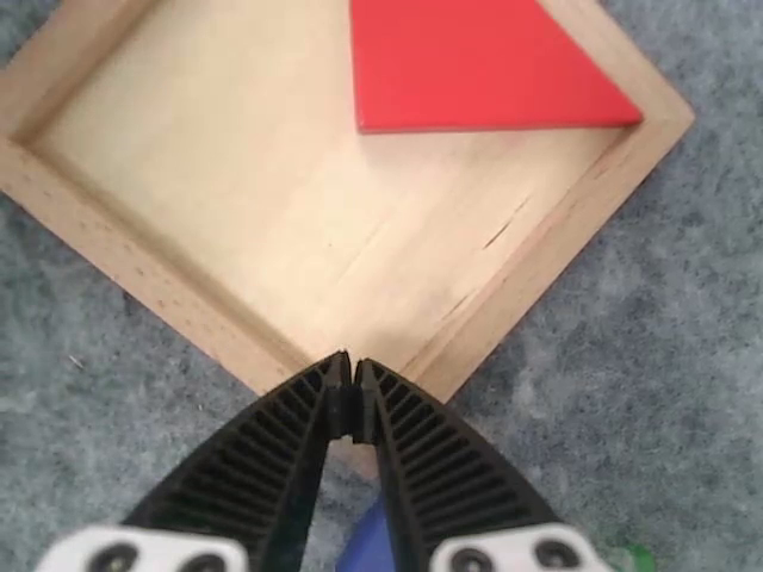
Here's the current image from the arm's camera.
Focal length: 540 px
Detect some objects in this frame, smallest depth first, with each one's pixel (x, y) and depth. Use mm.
red puzzle piece: [420, 64]; 123 mm
wooden tray: [210, 159]; 127 mm

